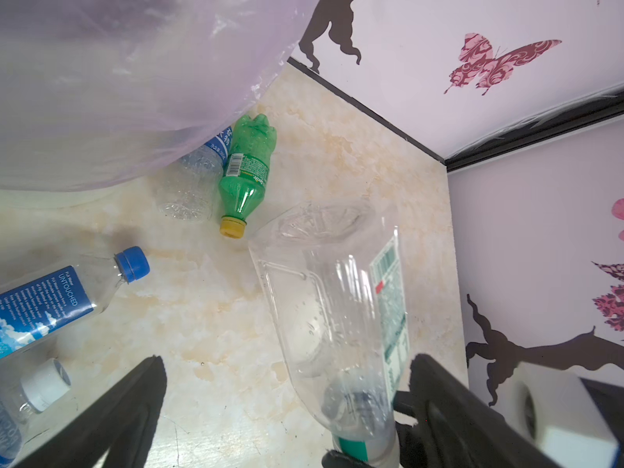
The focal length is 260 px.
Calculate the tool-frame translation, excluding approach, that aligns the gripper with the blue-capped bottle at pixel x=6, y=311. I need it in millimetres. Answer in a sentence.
To center the blue-capped bottle at pixel x=6, y=311 on the tool axis, the gripper moves 204 millimetres left and 54 millimetres down.
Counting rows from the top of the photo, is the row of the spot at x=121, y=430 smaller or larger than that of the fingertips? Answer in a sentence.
The row number is larger for the spot at x=121, y=430.
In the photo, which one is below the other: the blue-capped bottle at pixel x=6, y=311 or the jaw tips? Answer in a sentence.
In the photo, the jaw tips are below the blue-capped bottle at pixel x=6, y=311.
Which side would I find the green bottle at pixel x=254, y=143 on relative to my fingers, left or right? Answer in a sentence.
The green bottle at pixel x=254, y=143 lies to the gripper's left.
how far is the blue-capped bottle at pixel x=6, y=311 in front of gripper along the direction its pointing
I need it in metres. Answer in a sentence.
In the pointing direction, the distance still to close between the jaws and the blue-capped bottle at pixel x=6, y=311 is 0.086 metres.
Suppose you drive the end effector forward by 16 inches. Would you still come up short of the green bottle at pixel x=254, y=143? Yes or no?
no
